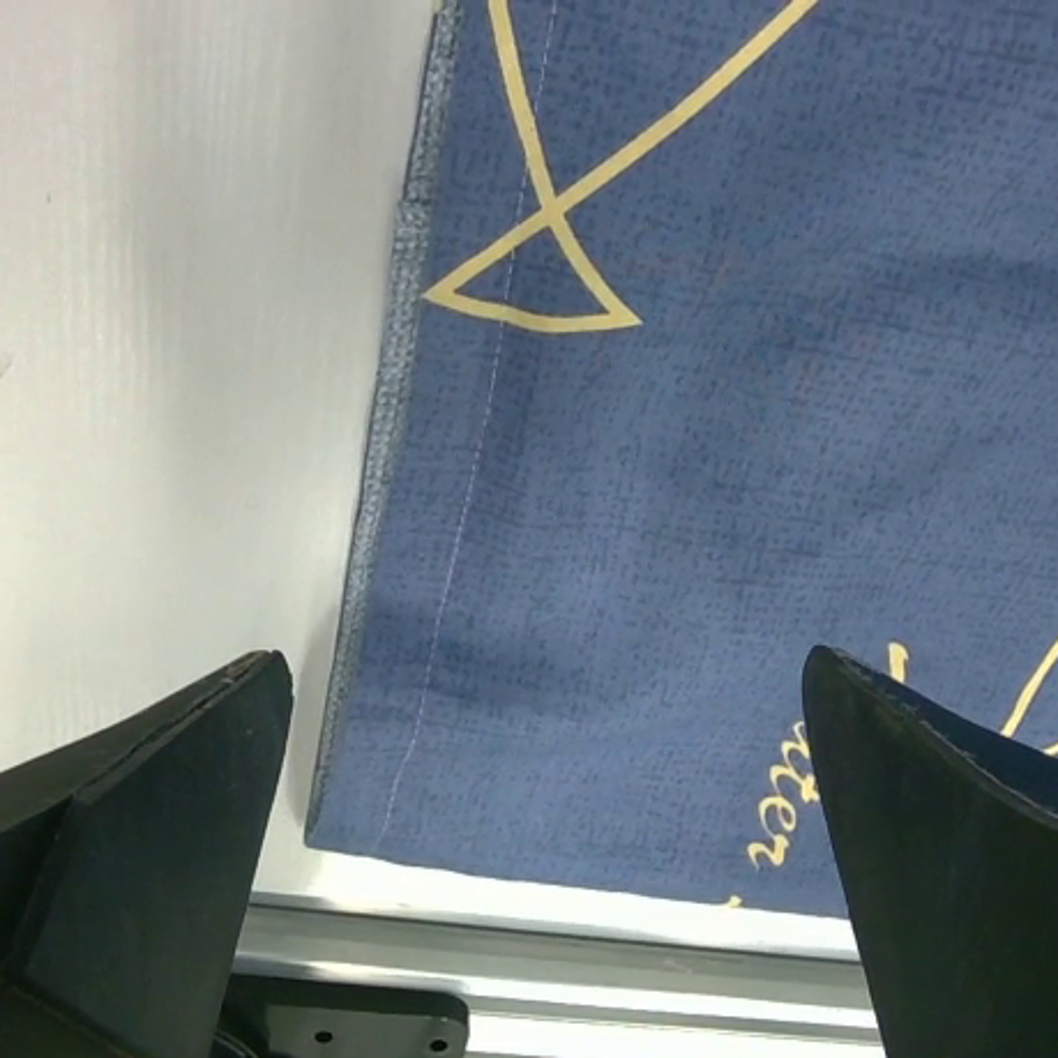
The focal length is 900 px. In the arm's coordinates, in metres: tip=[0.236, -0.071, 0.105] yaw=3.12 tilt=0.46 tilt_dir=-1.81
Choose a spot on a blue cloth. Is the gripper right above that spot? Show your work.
Blue cloth: pixel (872, 358)
Going straight down, the gripper lands at: (509, 493)
Error right in the picture ≈ 0.090 m
Error up in the picture ≈ 0.031 m
Picture right, in the arm's axes = (cos(yaw), sin(yaw)) = (cos(3.12), sin(3.12)) = (-1.000, 0.022)
Picture up, in the arm's axes = (-sin(yaw), cos(yaw)) = (-0.022, -1.000)
Move = error right × picture right + error up × picture up = 0.090 × (-1.000, 0.022) + 0.031 × (-0.022, -1.000) = (-0.091, -0.029) m
Target = tip + move = (0.236, -0.071) + (-0.091, -0.029) = (0.145, -0.100) m
Distance to move = √((-0.091)² + (-0.029)²) = 0.096 m
Lined up (within 0.02 m)? 0.096 ≥ 0.02, so no
